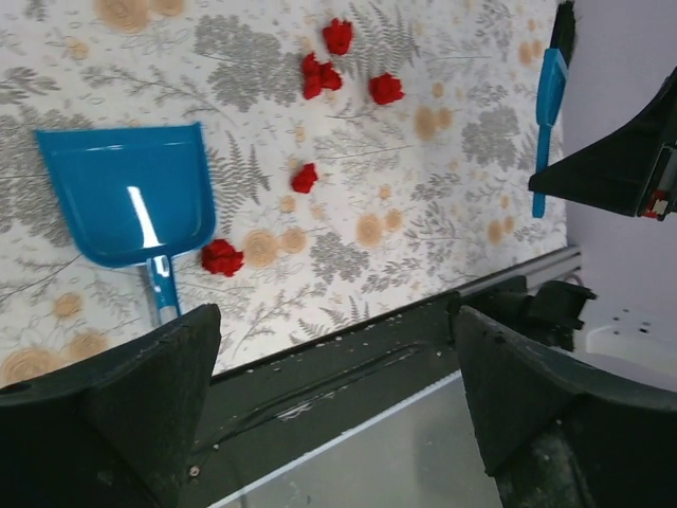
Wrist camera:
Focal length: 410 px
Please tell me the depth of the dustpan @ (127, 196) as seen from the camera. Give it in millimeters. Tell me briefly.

347 mm or so.

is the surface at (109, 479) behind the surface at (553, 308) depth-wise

No

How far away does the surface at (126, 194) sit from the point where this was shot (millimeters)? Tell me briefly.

Its depth is about 347 mm.

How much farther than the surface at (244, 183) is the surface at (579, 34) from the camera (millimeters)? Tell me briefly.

That's about 335 mm.

